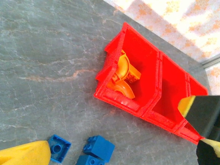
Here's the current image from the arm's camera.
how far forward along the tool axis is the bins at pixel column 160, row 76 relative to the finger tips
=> Looks like 26.6 centimetres.
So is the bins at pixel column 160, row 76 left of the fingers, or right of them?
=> Right for the bins at pixel column 160, row 76.
